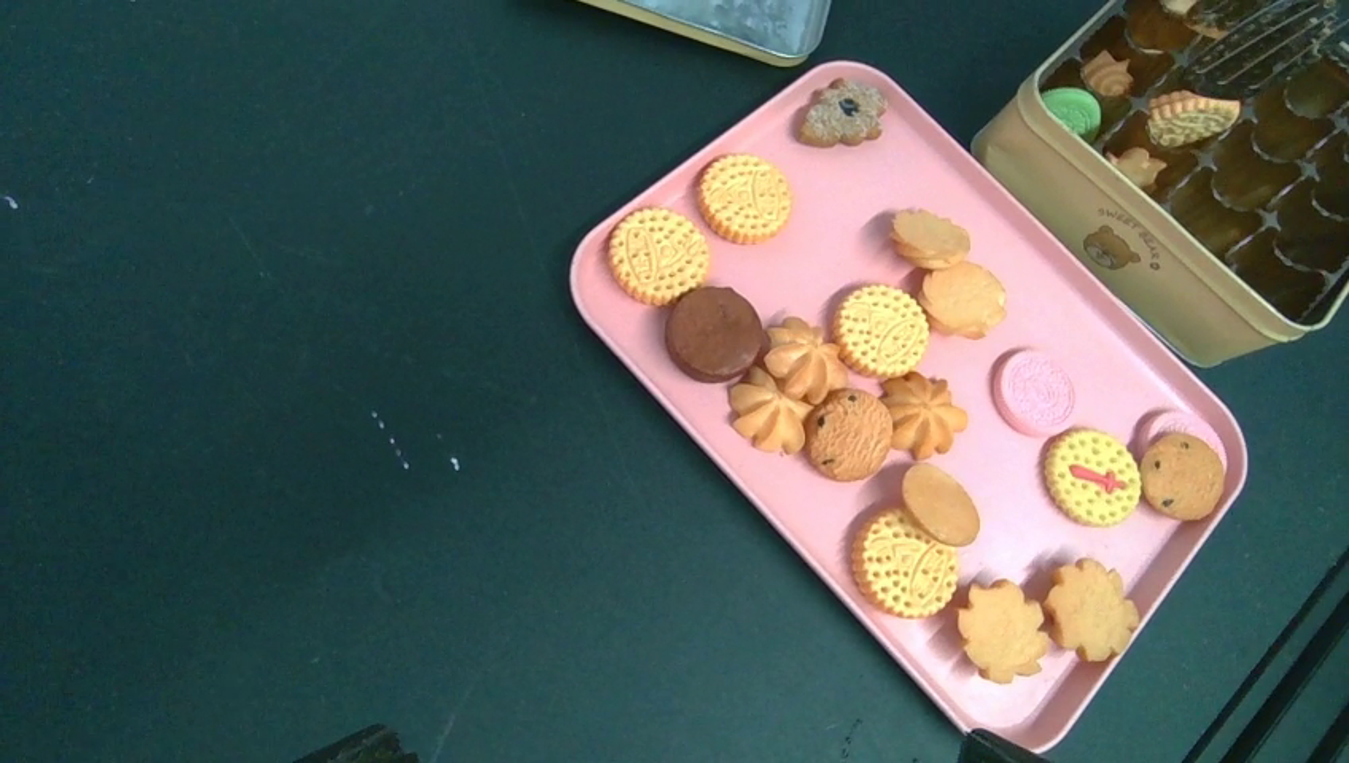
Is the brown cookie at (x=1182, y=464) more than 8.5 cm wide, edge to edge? no
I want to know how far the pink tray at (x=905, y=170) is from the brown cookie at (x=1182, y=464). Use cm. around 20.2 cm
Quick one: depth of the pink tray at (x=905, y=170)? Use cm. around 37.3 cm
